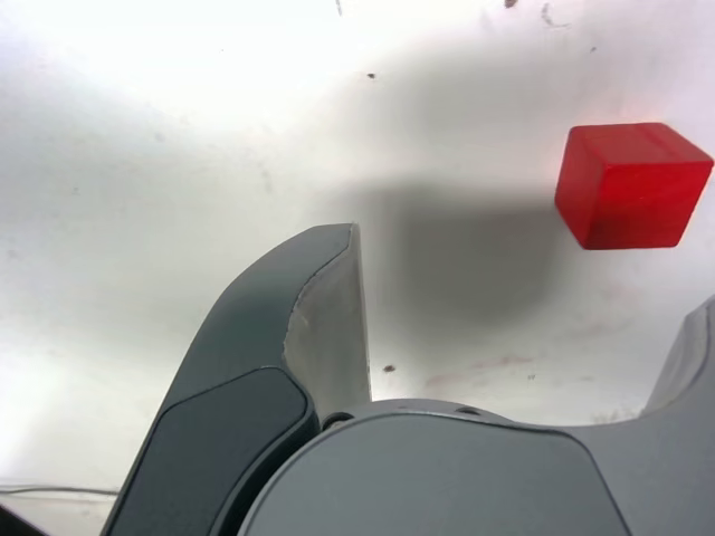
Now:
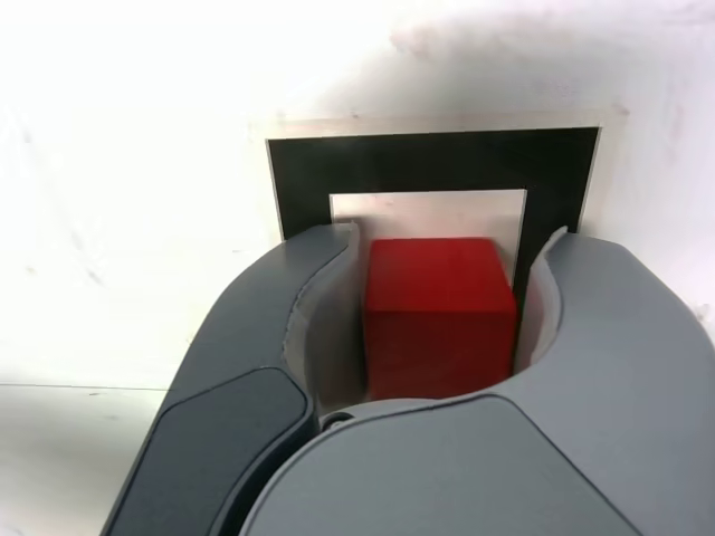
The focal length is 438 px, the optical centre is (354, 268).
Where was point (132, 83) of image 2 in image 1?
out of view
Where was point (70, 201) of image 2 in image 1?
out of view
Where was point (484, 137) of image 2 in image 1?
out of view
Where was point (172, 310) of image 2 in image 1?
out of view
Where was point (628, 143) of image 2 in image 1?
out of view
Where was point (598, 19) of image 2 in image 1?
out of view
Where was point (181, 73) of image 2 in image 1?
out of view
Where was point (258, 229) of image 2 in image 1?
out of view
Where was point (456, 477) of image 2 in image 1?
moved
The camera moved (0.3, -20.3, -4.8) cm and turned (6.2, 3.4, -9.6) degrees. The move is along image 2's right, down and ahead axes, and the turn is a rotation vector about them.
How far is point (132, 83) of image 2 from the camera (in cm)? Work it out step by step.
Same point in image 1: out of view, so can't triangulate
Estimated depth ≈ 12.8 cm
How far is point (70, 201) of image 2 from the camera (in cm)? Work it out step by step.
Same point in image 1: out of view, so can't triangulate
Estimated depth ≈ 15.1 cm
